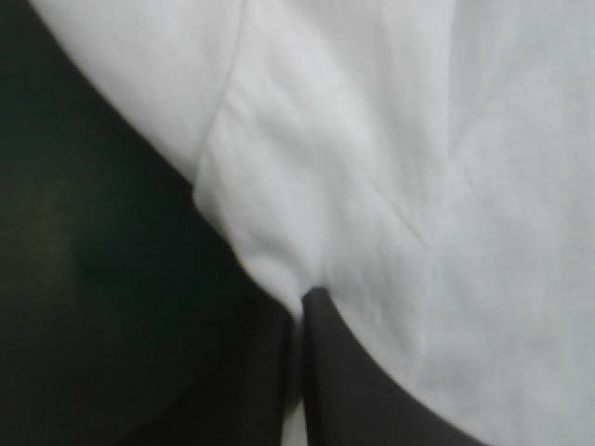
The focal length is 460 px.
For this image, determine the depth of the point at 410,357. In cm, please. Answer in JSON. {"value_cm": 12.2}
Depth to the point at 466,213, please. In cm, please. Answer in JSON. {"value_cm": 11.7}
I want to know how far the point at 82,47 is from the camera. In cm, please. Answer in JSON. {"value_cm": 9.6}
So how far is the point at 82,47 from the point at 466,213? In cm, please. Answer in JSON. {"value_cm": 9.6}
